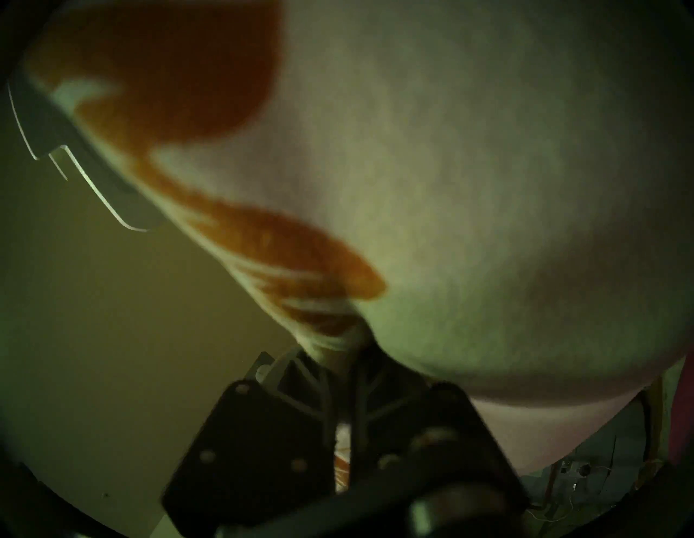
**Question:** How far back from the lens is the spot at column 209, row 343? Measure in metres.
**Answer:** approximately 1.783 m

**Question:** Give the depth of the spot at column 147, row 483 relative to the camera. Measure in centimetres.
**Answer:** approximately 133.8 cm

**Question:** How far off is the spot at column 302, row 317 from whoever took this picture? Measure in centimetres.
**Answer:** approximately 7.9 cm

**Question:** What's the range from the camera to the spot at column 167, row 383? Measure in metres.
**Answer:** approximately 1.543 m

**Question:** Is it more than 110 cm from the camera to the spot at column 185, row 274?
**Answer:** yes

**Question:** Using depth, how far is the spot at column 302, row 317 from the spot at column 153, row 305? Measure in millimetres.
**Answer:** approximately 1860 mm

